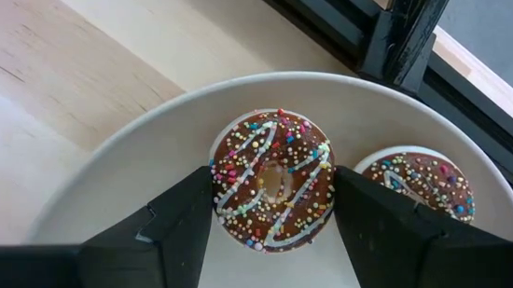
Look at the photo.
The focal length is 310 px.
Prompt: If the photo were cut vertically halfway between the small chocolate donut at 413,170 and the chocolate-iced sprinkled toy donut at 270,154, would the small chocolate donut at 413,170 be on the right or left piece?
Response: Right

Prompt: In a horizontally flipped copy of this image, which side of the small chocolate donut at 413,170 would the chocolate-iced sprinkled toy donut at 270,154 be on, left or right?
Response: Right

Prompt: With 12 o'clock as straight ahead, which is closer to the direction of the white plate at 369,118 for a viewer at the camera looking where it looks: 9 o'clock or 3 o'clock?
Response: 3 o'clock

